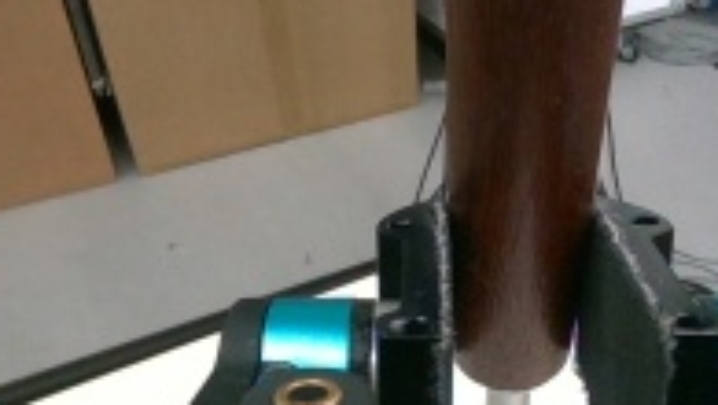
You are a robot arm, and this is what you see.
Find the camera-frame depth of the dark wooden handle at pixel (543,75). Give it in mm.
84 mm.
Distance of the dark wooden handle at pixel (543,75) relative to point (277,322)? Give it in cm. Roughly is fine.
4 cm.
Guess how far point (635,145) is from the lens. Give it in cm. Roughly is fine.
195 cm.
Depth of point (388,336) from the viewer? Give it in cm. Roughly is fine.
8 cm.
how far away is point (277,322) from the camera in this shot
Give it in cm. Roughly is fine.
9 cm.
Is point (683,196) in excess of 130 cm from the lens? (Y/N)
Y.
